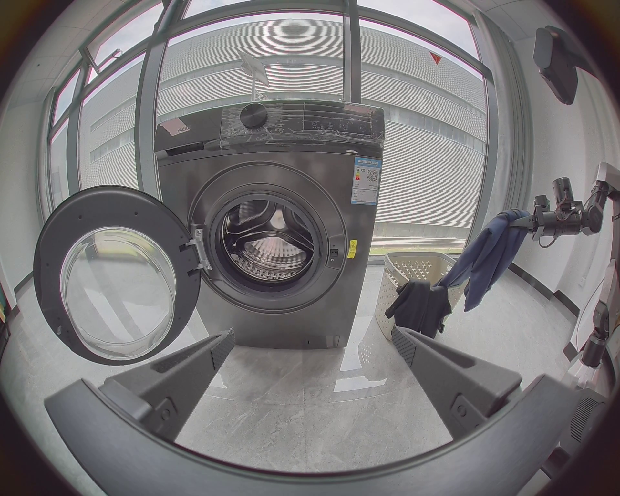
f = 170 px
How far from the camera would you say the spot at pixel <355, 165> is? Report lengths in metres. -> The depth is 0.353 m.
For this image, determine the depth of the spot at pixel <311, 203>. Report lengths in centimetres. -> That's 39.9 cm.
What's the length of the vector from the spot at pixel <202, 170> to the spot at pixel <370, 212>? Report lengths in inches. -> It comes to 16.9 in.
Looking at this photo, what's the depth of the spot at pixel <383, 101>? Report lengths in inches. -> About 34.3 in.
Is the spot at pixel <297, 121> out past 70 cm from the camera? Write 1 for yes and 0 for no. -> 0
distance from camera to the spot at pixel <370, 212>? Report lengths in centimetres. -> Looks like 40.2 cm.
